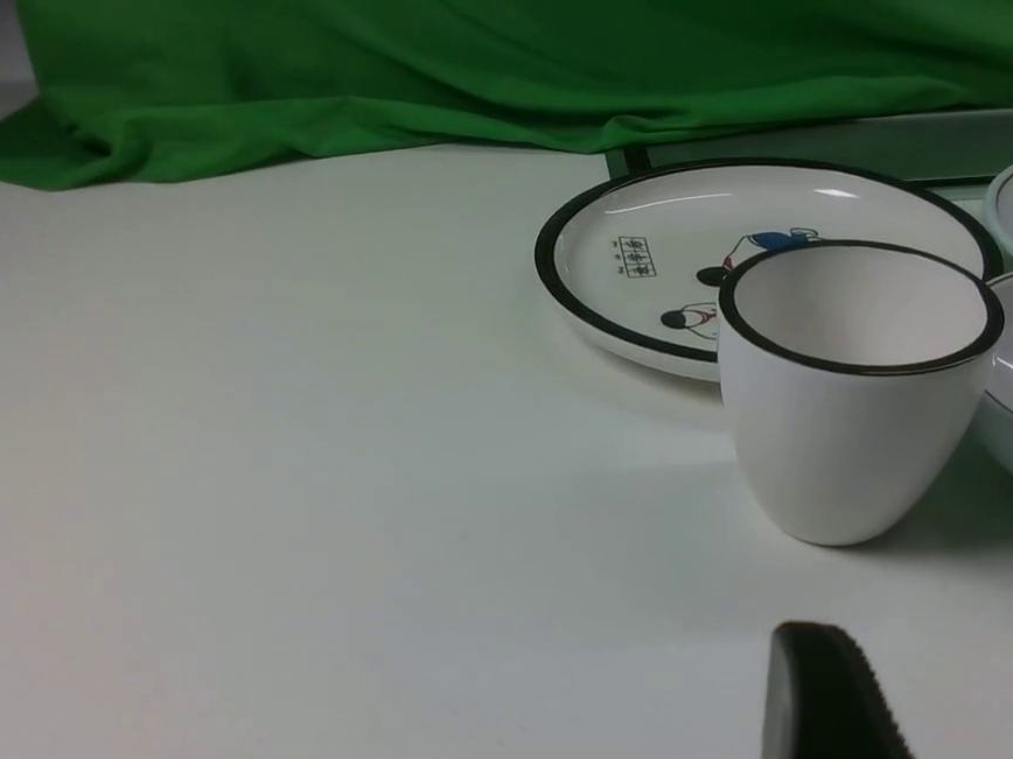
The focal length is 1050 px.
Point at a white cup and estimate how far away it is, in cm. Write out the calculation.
Location: (860, 330)
Opposite edges: (861, 241), (861, 541)
Span in pixels = 541 - 241 = 300 px
Physical span: about 9.0 cm
Depth = focal length * physical span / span in pixels = 1050 * 9.0 / 300 = 31.5 cm
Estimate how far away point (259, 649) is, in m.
0.30
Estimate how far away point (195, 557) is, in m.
0.33
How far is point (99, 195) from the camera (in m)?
0.56
